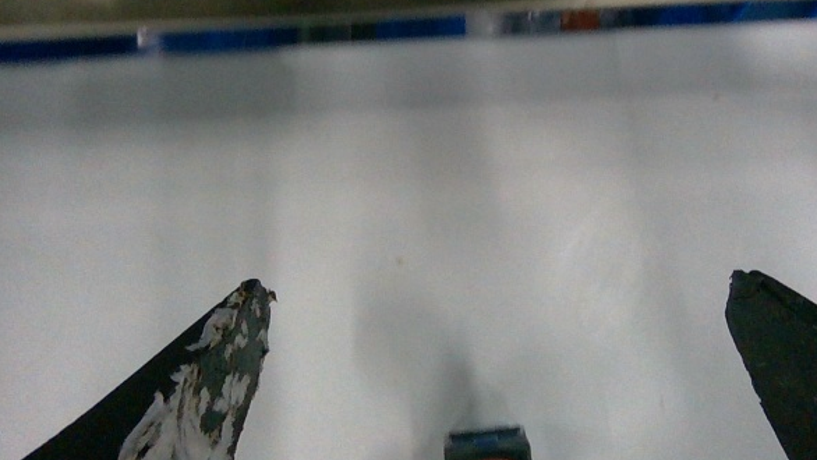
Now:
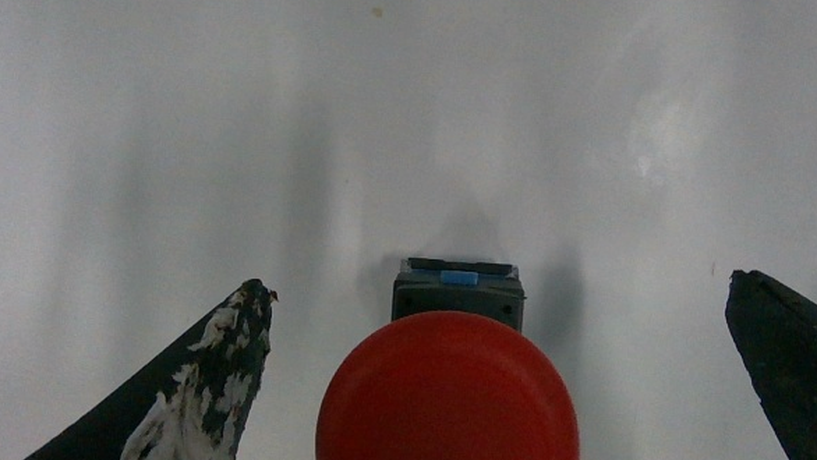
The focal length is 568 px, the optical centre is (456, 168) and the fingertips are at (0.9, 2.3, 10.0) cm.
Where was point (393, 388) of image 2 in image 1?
out of view
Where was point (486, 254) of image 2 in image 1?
[501, 421]
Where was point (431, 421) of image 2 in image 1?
out of view
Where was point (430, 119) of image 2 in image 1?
[447, 328]
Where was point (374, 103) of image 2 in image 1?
[406, 324]
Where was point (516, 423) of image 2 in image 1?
out of view
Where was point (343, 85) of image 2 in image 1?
[383, 315]
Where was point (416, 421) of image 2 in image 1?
out of view
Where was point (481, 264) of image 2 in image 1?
[498, 429]
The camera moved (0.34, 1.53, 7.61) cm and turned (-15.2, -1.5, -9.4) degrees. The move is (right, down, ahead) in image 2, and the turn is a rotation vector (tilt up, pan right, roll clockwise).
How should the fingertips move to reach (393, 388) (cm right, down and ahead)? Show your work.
Same point in image 1: out of view, so can't triangulate
Estimated depth: about 8.3 cm
Right of the camera = (x - centre x) * depth / focal length = (393 - 456) * 8.3 / 568 = -0.9 cm
Down from the camera = (y - centre y) * depth / focal length = (388 - 168) * 8.3 / 568 = 3.2 cm
From the fingertips = (right, down, depth) - fingertips = (-0.9, 3.2, 8.3) - (0.9, 2.3, 10.0) = (-1.8, 0.9, -1.7) cm
Between the fingers? yes
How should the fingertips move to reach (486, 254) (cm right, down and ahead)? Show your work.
Same point in image 1: (501, 421)
Lens distortion: small
Corrected for the turn = (501, 421) rotated by (15.2, 1.5, 9.4) degrees = (485, 262)
Disparity in y = 262 - 254 = 8 px, too small to triangulate
Estimated depth: about 15.1 cm
Right of the camera = (x - centre x) * depth / focal length = (486 - 456) * 15.1 / 568 = 0.8 cm
Down from the camera = (y - centre y) * depth / focal length = (254 - 168) * 15.1 / 568 = 2.3 cm
From the fingertips = (right, down, depth) - fingertips = (0.8, 2.3, 15.1) - (0.9, 2.3, 10.0) = (-0.1, 0.0, 5.1) cm
Between the fingers? no
